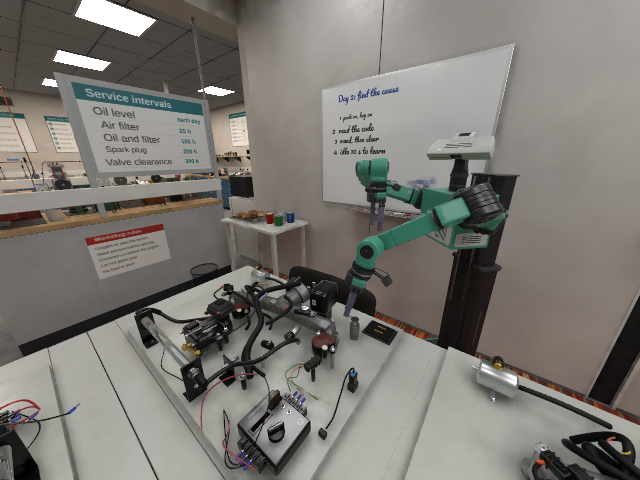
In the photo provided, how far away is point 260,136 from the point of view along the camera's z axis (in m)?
2.416

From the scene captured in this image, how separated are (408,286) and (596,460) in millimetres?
1484

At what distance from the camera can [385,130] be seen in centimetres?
161.9

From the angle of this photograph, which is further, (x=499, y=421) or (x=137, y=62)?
(x=137, y=62)

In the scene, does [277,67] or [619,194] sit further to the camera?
[277,67]

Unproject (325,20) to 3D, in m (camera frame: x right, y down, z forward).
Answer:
(0.040, -1.595, 1.688)

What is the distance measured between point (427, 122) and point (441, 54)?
35.2 cm

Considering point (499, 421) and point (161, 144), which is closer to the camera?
point (499, 421)

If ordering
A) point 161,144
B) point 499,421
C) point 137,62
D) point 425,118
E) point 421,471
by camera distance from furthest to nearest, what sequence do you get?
point 137,62
point 161,144
point 425,118
point 499,421
point 421,471

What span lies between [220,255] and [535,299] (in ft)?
9.211

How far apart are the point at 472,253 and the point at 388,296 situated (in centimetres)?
104.6

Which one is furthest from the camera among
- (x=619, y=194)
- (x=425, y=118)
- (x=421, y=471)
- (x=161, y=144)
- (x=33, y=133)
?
(x=33, y=133)

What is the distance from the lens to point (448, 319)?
122.0 cm

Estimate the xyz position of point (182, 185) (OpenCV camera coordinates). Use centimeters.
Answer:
(-133.9, -53.1, 226.1)

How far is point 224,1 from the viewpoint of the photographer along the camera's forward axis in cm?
209.2

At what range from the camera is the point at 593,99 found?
1.047m

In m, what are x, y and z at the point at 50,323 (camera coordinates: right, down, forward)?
(-2.020, 0.626, 1.741)

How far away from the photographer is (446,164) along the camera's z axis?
4.753 feet

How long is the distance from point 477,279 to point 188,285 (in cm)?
260.4

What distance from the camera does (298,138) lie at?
2.121 m

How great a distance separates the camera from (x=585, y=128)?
1083 millimetres

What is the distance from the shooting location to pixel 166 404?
588 millimetres

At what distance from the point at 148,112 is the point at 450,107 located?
2304mm
